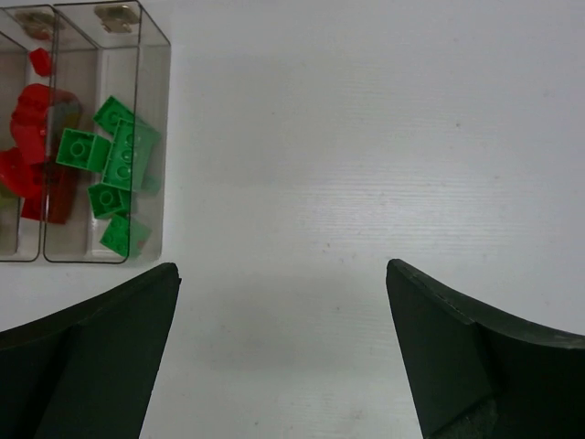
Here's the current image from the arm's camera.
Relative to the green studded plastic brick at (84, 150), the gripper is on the right.
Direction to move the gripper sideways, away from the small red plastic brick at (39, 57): right.
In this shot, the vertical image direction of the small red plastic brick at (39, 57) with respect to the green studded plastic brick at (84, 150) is up.
